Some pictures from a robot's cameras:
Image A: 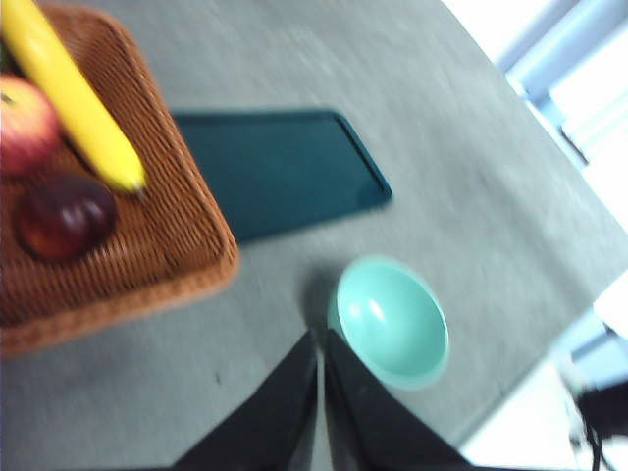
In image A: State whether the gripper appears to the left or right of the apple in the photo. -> right
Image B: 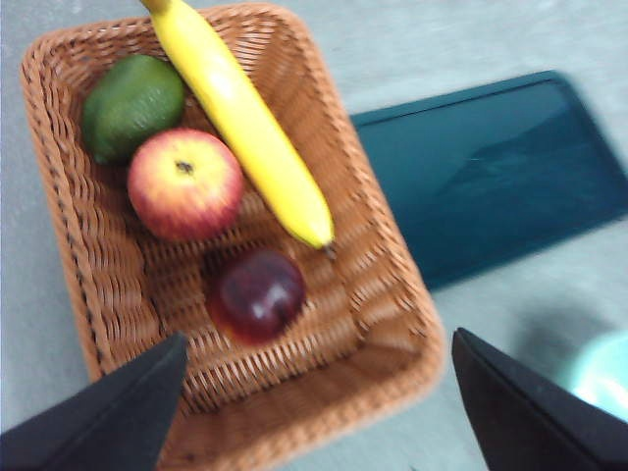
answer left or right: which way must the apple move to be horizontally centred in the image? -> right
